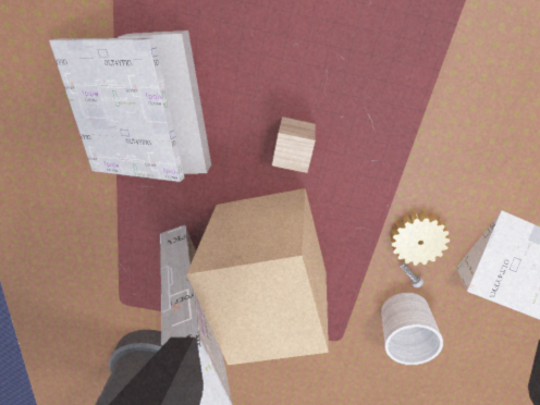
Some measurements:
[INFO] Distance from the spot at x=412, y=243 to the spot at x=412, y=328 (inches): 5 inches
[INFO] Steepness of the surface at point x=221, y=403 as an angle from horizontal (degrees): 21°
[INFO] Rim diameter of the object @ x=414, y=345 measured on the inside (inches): 2 inches
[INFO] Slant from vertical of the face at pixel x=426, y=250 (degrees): 89°
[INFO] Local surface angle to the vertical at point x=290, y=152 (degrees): 90°
